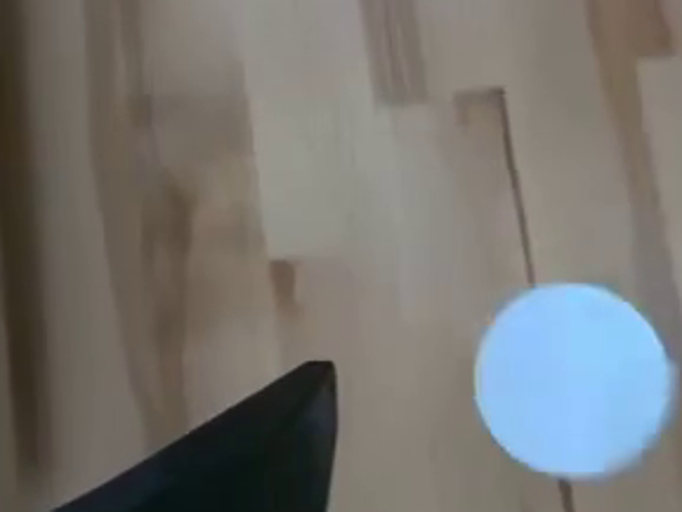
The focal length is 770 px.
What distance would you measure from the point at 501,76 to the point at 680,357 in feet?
0.36

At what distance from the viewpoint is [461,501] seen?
0.24 m

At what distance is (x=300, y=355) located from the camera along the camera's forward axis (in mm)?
260

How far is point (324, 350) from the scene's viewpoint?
0.26 meters

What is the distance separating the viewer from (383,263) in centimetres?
25.6

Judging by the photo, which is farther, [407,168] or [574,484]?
[407,168]

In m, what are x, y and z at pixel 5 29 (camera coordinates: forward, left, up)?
(0.305, 0.122, 0.084)

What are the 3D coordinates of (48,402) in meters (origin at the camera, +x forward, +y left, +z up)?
(0.282, 0.100, -0.051)

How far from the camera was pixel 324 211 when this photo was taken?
0.26 m

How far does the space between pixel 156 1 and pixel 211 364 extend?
0.436ft

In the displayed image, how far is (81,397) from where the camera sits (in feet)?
0.92

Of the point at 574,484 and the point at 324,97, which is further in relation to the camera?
the point at 324,97

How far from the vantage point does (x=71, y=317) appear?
0.28 metres

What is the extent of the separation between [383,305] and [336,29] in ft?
0.32

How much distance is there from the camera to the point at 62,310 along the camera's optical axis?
28.5 centimetres

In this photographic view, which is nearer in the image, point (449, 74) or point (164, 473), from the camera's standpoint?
point (164, 473)

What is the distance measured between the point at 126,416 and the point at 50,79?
0.413 ft

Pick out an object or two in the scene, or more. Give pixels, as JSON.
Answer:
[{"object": "small white-capped bottle", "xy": [572, 378]}]
